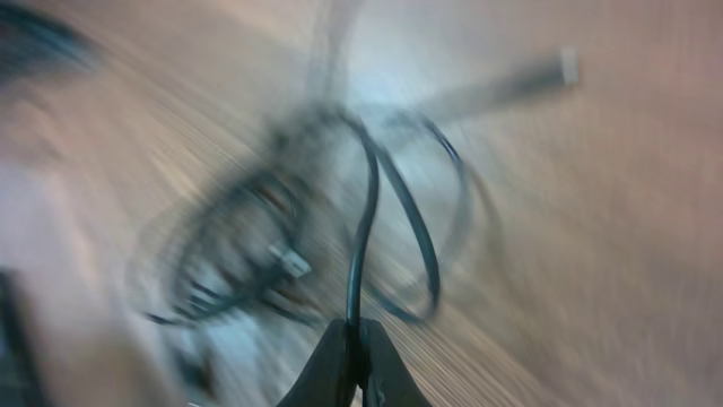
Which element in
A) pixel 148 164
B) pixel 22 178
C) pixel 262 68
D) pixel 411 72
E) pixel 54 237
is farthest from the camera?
pixel 22 178

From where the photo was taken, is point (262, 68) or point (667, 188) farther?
point (262, 68)

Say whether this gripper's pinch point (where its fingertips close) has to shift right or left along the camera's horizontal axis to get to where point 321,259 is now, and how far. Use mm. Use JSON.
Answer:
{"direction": "left", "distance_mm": 19}

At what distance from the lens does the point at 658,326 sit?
0.13 metres

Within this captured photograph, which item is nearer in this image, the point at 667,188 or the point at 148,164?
the point at 667,188

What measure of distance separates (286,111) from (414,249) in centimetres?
12.0

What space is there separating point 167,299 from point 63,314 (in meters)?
0.12

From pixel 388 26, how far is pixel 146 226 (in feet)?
0.70

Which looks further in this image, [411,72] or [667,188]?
[411,72]

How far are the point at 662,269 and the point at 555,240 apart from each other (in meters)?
0.04

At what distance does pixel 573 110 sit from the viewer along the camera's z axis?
0.523ft

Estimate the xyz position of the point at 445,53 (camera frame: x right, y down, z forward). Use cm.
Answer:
(4.6, -7.8, 19.2)

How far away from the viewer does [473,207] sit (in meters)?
0.17

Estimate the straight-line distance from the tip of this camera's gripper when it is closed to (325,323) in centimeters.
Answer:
9.7

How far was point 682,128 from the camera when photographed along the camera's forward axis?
0.14 meters

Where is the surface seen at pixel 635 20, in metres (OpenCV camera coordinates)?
(0.120, -0.078, 0.156)

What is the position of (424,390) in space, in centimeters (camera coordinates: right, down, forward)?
(2.9, 8.3, 16.0)

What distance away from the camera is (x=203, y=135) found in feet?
0.85

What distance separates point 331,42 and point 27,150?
351 millimetres

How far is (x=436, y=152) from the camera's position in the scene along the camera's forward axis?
0.597 ft

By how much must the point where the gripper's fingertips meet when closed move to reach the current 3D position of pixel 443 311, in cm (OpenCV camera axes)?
(3.9, 1.4, 6.9)

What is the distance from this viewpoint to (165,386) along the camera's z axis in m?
0.22

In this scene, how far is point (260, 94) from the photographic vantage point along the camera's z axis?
24.3 centimetres

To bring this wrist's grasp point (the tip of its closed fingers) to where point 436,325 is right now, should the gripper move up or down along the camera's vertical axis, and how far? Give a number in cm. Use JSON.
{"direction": "down", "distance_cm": 2.0}

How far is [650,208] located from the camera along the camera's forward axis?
140 mm

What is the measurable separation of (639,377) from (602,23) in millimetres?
147

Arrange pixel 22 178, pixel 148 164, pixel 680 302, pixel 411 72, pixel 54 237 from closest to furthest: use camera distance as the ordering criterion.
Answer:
1. pixel 680 302
2. pixel 411 72
3. pixel 148 164
4. pixel 54 237
5. pixel 22 178
